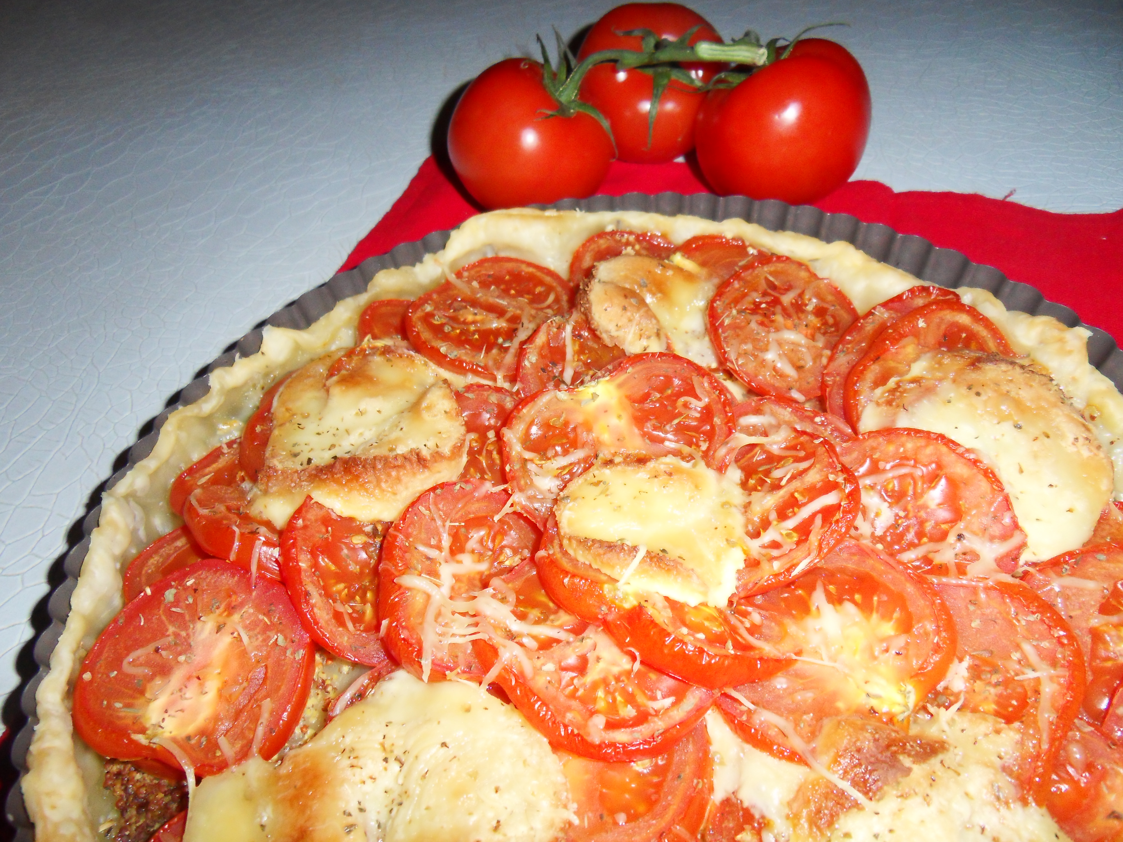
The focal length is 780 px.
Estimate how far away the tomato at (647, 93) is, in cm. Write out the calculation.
Endpoints: (651, 2), (651, 163)
Actual size ≈ 6.9 cm
Size in pixels = 163 - 2 = 161 px
Distance = focal length · actual size / size in pixels = 780 · 6.9 / 161 = 33.4 cm
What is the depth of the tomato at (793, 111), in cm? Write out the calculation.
Endpoints: (696, 121), (870, 120)
Actual size ≈ 6.7 cm
Size in pixels = √((870 - 696)² + (121 - 120)²) = 174 px
Distance = focal length · actual size / size in pixels = 780 · 6.7 / 174 = 30.0 cm
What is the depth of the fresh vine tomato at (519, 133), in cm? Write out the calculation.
Endpoints: (447, 143), (613, 143)
Actual size ≈ 6.6 cm
Size in pixels = 613 - 447 = 166 px
Distance = focal length · actual size / size in pixels = 780 · 6.6 / 166 = 31.0 cm
